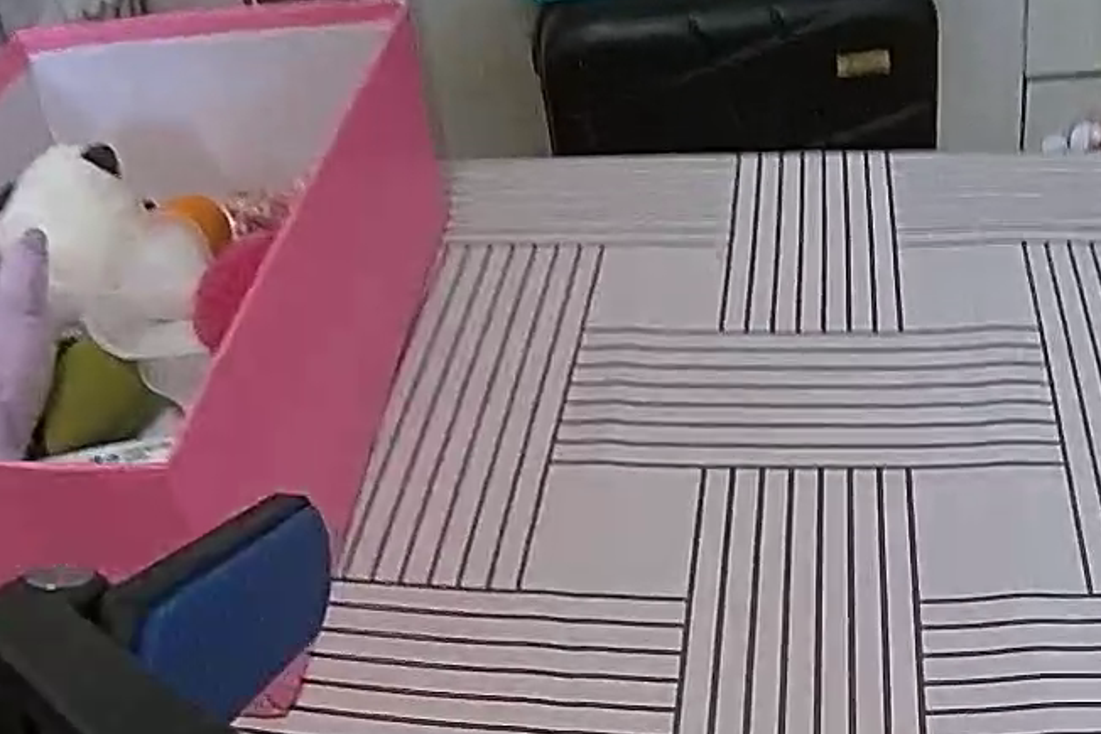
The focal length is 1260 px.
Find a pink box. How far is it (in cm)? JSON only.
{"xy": [306, 353], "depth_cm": 37.6}
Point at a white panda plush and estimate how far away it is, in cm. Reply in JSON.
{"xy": [78, 218], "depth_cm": 46.9}
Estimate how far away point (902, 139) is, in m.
1.134
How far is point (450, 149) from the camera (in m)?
1.366
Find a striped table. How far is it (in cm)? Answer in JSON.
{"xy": [829, 404], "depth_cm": 45.4}
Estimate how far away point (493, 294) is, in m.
0.521
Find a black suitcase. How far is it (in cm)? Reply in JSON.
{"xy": [745, 49], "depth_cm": 107.0}
